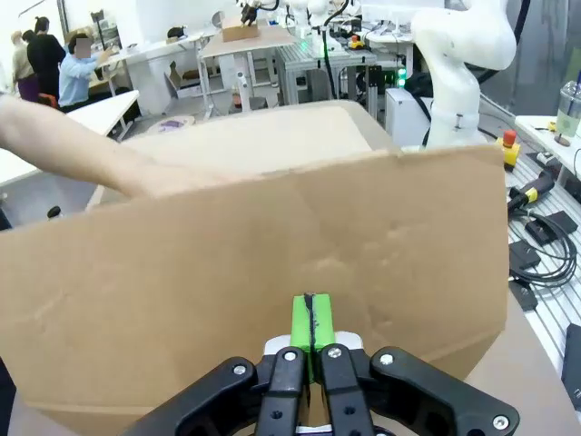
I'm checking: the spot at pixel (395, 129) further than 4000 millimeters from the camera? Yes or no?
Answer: No
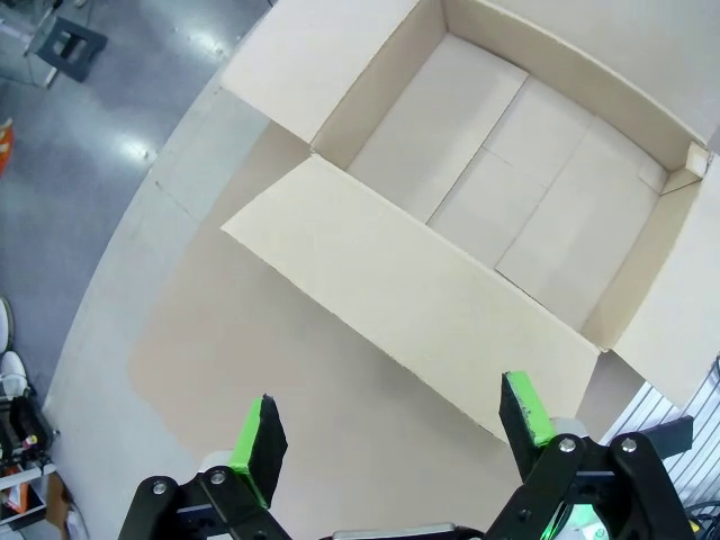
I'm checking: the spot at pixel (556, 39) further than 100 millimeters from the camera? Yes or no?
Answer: Yes
